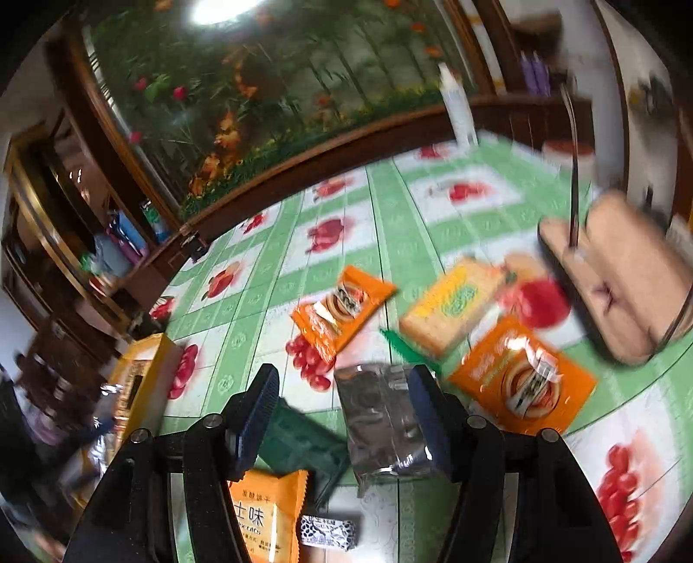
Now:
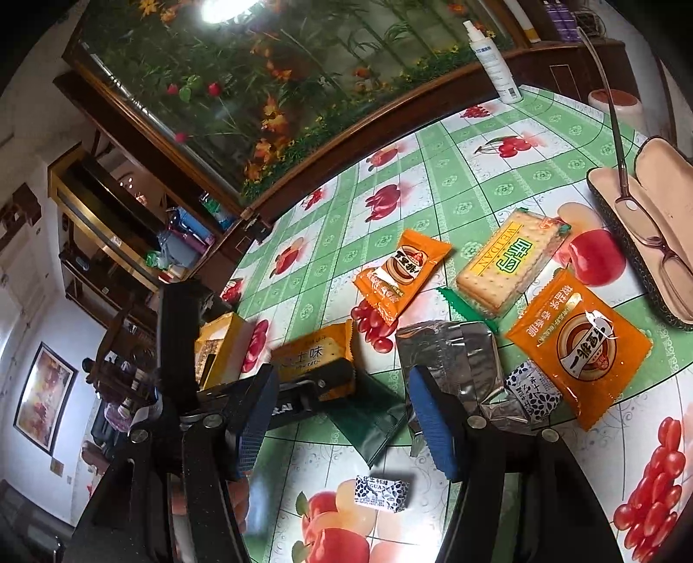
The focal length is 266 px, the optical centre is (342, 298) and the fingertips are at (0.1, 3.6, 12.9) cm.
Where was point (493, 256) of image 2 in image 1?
[438, 300]
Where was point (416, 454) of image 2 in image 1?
[362, 495]
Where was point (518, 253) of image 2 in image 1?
[463, 298]
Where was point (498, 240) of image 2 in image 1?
[444, 285]
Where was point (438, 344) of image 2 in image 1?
[380, 386]
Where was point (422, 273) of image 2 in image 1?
[362, 312]
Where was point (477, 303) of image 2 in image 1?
[419, 346]
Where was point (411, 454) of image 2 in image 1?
[358, 494]
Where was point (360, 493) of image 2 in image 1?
[306, 533]
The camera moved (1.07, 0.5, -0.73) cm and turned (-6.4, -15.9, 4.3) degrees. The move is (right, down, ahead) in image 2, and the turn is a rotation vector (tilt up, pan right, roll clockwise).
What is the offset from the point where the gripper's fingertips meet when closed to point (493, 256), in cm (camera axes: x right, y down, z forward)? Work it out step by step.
Match in image 1: (438, 300)
Lens distortion: too large to triangulate
Depth by eye ≈ 17.0 cm
Right of the camera ≈ 11.0 cm
Down from the camera ≈ -3.1 cm
Offset = (right, down, depth) - fingertips = (11.0, -3.1, 17.0) - (0.1, 3.6, 12.9) = (10.9, -6.7, 4.1) cm
Between the fingers? no
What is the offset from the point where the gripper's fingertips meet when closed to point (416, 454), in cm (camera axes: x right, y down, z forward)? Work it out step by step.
Match in image 1: (362, 495)
Lens distortion: too large to triangulate
Depth by eye ≈ 13.3 cm
Right of the camera ≈ 4.4 cm
Down from the camera ≈ 9.2 cm
Offset = (right, down, depth) - fingertips = (4.4, 9.2, 13.3) - (0.1, 3.6, 12.9) = (4.3, 5.6, 0.4) cm
Between the fingers? no
